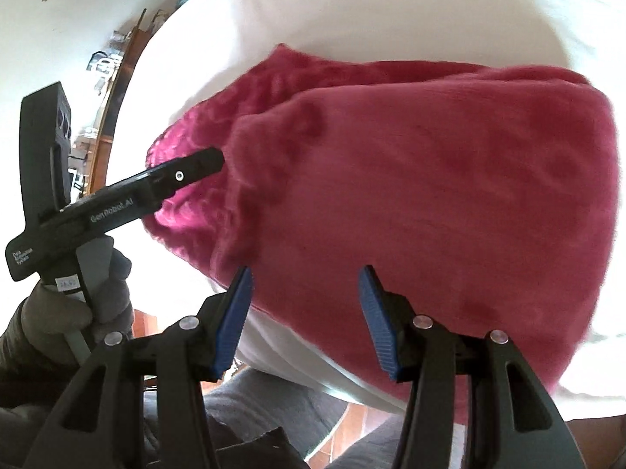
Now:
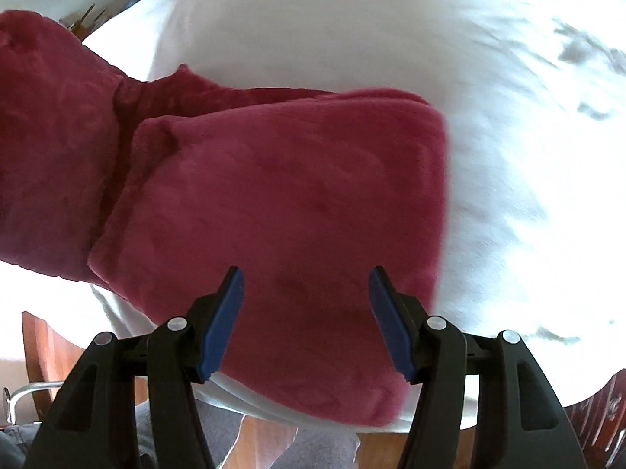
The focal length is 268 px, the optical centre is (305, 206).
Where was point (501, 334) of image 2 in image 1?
on the gripper
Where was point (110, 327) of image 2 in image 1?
hidden
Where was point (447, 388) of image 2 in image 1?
on the gripper
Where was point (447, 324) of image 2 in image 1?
on the gripper
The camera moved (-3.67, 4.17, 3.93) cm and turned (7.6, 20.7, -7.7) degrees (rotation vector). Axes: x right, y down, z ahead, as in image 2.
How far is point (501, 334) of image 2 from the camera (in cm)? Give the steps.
In image 1: it moves with the camera, so can't triangulate
Depth ≈ 6.3 cm
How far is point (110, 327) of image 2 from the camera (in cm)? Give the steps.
In image 1: hidden, so can't triangulate
Depth ≈ 21.8 cm
